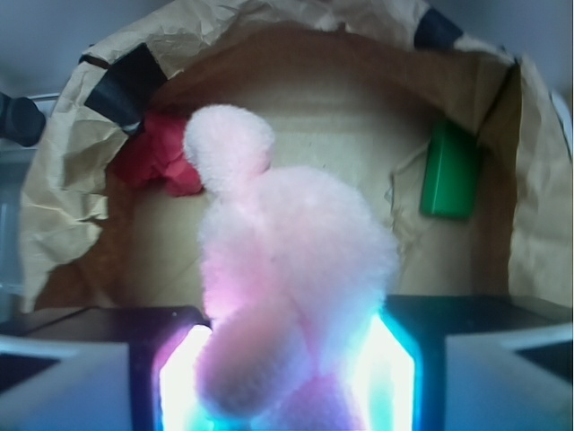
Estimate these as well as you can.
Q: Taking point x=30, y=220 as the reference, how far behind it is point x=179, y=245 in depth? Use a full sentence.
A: The extra depth of point x=179, y=245 over point x=30, y=220 is 99 mm.
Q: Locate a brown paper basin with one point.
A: x=63, y=179
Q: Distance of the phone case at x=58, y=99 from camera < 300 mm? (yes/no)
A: This image doesn't seem to have a phone case in it.
